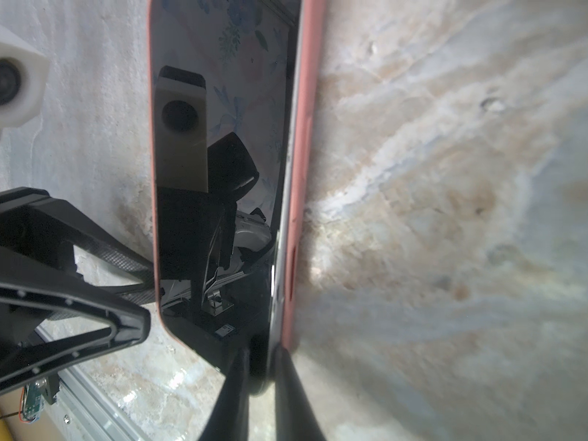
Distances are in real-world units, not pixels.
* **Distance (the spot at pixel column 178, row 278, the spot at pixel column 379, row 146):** 9.9 cm
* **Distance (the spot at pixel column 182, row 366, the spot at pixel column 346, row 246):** 12.6 cm
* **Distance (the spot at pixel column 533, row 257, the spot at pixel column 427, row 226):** 2.3 cm
